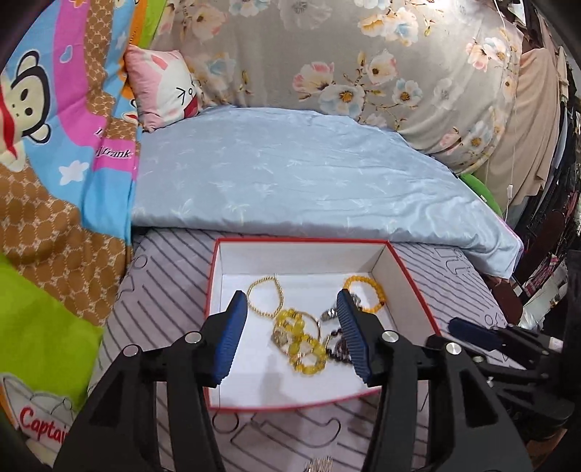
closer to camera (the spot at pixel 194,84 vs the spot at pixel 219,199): the spot at pixel 219,199
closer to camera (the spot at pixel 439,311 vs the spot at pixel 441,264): the spot at pixel 439,311
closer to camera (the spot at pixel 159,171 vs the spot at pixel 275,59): the spot at pixel 159,171
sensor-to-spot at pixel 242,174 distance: 17 inches
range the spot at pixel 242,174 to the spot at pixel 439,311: 17 inches
